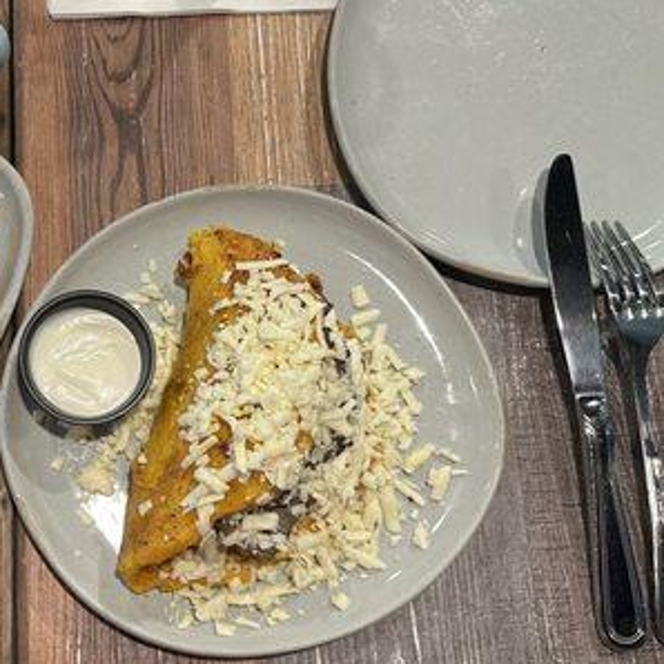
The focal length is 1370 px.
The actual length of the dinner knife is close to 0.232 m.
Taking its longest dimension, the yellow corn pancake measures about 0.165 m.
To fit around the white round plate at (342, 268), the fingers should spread 0.229 m.
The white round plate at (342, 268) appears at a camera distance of 0.671 m.
